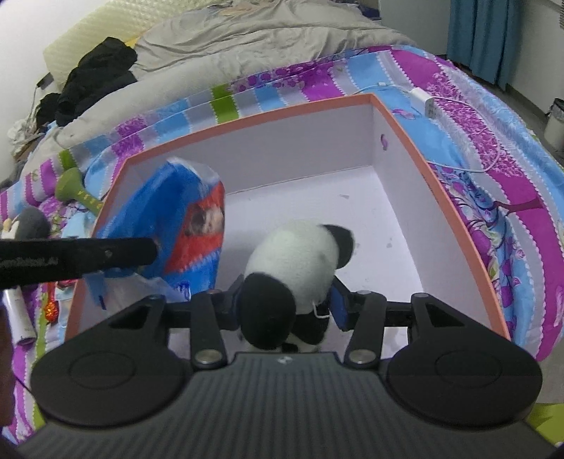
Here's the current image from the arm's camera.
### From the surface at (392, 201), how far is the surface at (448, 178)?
They're about 10.0 centimeters apart.

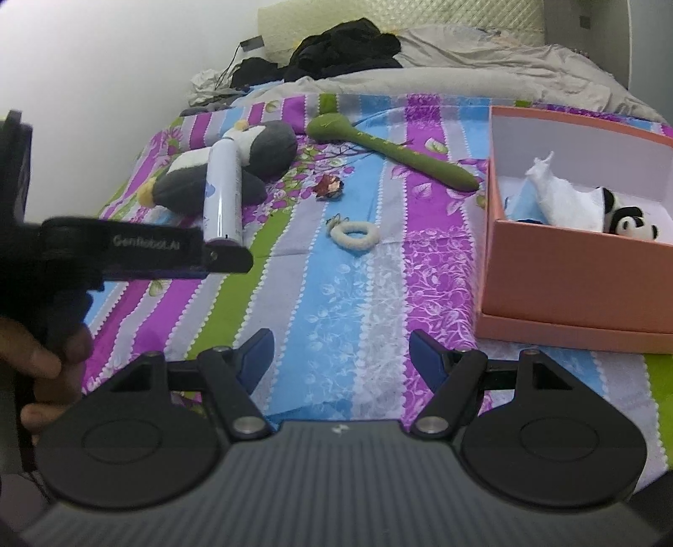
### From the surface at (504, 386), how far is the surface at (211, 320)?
They're about 31.1 centimeters apart.

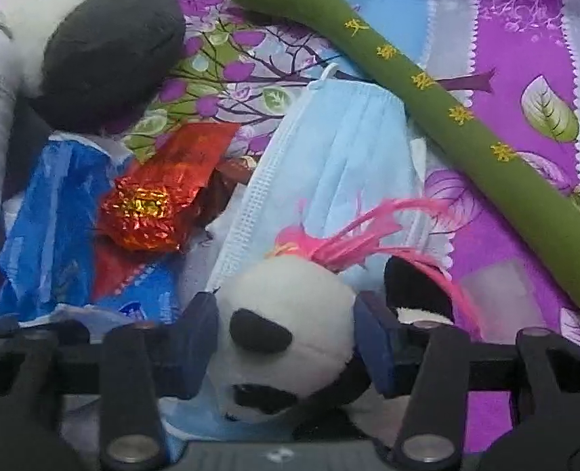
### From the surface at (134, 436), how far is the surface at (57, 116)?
They're about 30.0 centimeters apart.

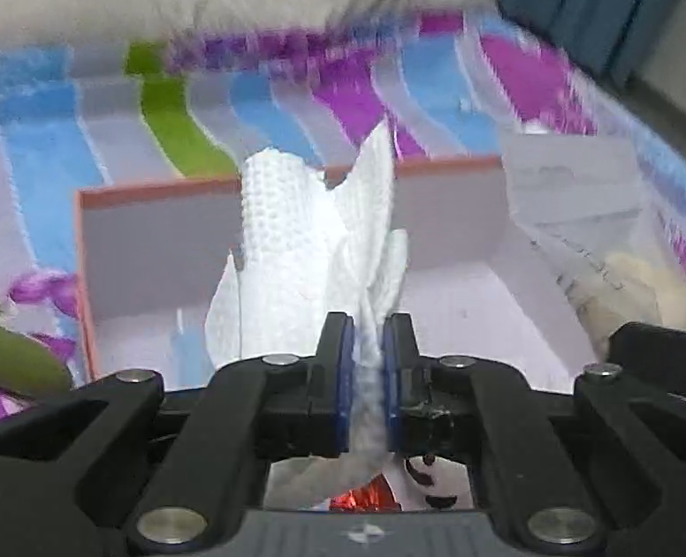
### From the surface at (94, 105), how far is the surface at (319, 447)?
They're about 55.4 centimeters apart.

